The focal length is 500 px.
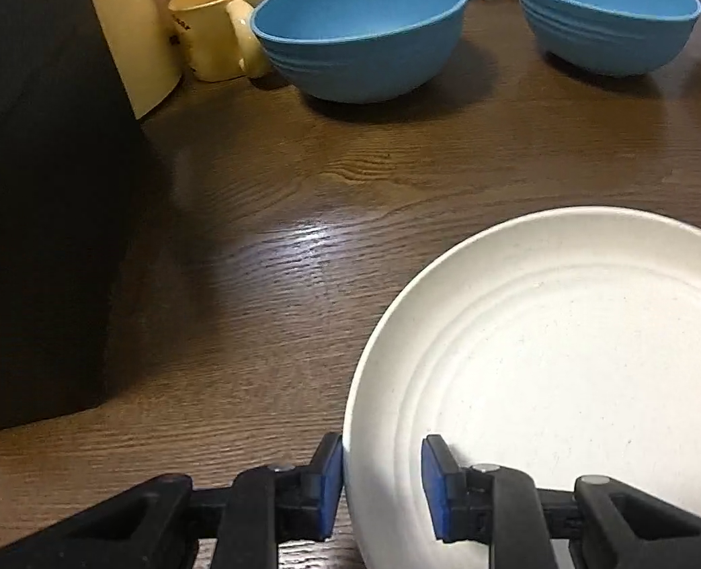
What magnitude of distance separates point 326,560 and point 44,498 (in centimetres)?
15.2

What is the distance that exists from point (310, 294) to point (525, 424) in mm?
125

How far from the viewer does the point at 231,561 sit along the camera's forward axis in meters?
0.066

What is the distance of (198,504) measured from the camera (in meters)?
0.092

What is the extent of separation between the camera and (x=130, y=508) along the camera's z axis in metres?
0.081

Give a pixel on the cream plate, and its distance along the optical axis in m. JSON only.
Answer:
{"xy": [589, 379], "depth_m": 0.174}

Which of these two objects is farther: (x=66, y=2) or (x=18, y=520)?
(x=66, y=2)

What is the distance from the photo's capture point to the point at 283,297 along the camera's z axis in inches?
9.93

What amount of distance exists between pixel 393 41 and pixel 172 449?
247mm

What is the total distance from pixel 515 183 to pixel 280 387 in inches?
6.78

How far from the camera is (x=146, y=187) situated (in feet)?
1.097

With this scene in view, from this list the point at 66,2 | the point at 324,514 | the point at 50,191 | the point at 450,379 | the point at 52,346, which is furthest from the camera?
the point at 66,2

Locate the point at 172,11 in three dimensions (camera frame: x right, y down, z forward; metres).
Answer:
(-0.154, -0.233, 0.363)

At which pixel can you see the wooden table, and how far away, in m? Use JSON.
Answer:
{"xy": [455, 157], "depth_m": 0.296}

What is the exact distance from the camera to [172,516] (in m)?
0.079

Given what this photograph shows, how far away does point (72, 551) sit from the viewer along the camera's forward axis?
61 millimetres

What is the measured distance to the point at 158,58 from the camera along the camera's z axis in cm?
38.5

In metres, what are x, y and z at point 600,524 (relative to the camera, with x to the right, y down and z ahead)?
(0.043, 0.041, 0.072)

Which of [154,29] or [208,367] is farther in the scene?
[154,29]
